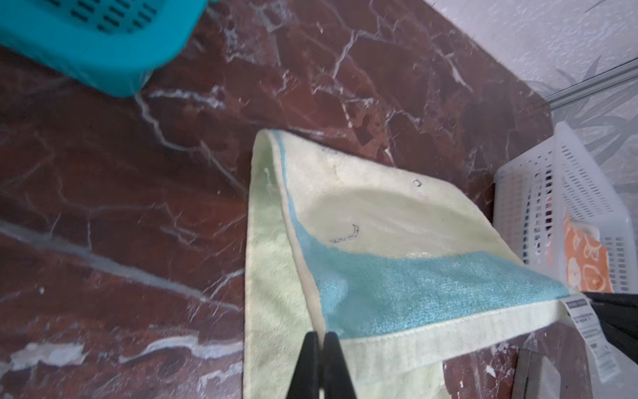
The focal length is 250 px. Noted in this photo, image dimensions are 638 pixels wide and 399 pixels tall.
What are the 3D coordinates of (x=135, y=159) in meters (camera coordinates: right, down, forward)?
(-0.136, -0.027, 0.186)

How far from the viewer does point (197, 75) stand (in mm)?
218

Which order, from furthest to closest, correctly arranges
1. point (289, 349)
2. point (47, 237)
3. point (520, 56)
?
point (520, 56) > point (289, 349) > point (47, 237)

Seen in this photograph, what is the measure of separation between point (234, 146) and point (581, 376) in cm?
79.6

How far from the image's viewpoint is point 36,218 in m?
0.156

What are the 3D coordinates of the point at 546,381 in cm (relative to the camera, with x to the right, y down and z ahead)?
(34.7, 25.9, 36.0)

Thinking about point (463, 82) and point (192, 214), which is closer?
point (192, 214)

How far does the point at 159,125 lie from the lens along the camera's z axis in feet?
0.649

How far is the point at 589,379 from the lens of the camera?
52.1 centimetres

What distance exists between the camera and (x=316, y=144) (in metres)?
0.267

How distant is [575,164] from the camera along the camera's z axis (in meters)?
0.411

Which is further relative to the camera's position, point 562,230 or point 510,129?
point 510,129

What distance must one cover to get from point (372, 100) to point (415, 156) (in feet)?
0.314

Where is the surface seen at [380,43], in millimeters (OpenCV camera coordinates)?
(87, -203, 348)

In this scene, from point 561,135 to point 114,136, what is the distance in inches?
21.17

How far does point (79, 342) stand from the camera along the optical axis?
156 millimetres

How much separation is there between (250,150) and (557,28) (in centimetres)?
68.0

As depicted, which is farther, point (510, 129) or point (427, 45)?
point (510, 129)

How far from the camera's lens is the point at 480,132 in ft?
1.470

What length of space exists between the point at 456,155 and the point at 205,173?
0.373 m

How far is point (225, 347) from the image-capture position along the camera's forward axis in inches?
7.61

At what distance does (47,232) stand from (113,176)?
0.154 feet

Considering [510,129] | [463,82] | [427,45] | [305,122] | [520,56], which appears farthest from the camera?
[520,56]
